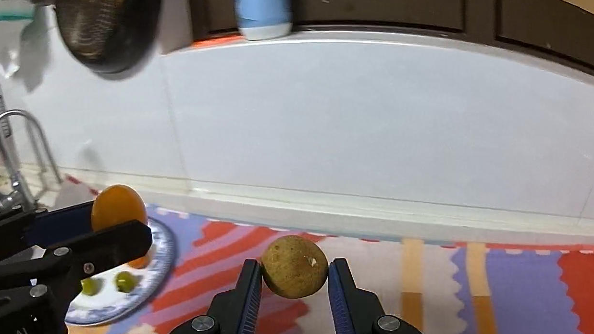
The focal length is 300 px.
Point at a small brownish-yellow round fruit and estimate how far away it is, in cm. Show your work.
Position in the image: (293, 266)
Opposite edges: (271, 290), (316, 245)
Size in pixels = sqrt((316 - 271)^2 + (290 - 245)^2) = 64 px
True size ≈ 2.7 cm
Depth = focal length * true size / size in pixels = 300 * 2.7 / 64 = 12.7 cm
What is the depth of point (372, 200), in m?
0.357
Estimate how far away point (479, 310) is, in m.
0.261
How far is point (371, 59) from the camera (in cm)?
27.1
